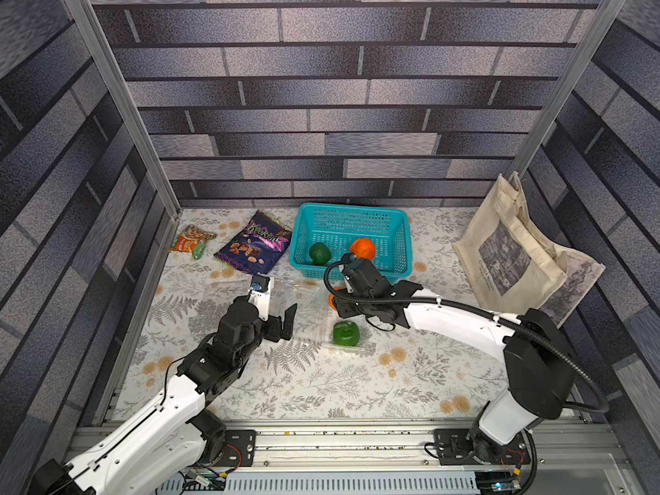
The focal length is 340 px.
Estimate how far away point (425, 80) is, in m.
0.930
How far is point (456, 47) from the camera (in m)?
0.858
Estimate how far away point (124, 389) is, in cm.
84.4
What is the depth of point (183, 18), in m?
0.801
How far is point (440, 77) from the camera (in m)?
0.919
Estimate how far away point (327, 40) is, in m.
0.847
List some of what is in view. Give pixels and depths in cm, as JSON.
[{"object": "aluminium rail frame", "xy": [371, 467], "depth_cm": 75.1}, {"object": "small orange green snack bag", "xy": [193, 240], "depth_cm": 109.1}, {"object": "purple candy bag", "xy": [257, 247], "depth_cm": 105.5}]
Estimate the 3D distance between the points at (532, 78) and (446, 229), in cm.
50.2
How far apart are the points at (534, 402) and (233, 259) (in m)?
0.831
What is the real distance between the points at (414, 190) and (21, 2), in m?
1.115
